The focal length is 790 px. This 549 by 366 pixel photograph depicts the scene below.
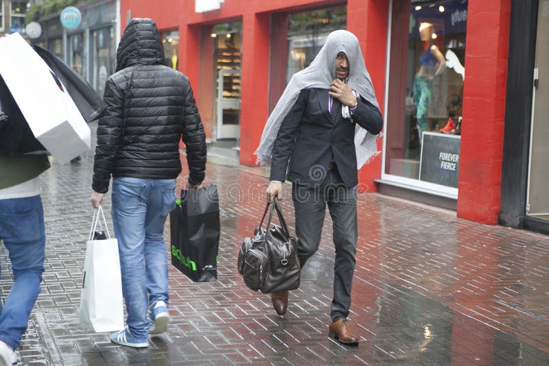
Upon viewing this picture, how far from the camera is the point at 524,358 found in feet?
16.0

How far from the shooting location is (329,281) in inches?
265

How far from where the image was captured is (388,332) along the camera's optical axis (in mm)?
5297

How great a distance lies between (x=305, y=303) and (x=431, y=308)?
94cm

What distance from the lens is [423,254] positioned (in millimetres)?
7926

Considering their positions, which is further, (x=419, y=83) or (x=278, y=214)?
(x=419, y=83)

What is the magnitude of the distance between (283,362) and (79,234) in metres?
4.38

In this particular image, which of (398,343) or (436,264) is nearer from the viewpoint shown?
(398,343)

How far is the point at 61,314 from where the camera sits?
216 inches

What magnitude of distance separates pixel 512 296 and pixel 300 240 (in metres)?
2.16

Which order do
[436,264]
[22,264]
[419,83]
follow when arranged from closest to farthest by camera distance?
[22,264], [436,264], [419,83]

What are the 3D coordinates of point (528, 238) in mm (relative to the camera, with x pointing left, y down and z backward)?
(-2839, 619, -8891)

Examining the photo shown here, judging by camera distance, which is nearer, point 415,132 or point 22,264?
point 22,264

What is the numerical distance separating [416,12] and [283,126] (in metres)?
7.21

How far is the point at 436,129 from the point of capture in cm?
1142

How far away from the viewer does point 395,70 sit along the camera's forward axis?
480 inches

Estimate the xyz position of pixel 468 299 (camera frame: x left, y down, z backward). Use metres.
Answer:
(-1.53, 0.92, -6.27)

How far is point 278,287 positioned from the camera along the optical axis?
500 cm

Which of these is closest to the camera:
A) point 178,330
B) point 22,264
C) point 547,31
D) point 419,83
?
point 22,264

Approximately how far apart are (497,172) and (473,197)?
451mm

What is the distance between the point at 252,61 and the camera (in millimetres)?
15891

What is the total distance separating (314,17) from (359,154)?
31.2 feet

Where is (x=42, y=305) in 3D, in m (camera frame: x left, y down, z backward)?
(1.67, 0.88, -5.70)
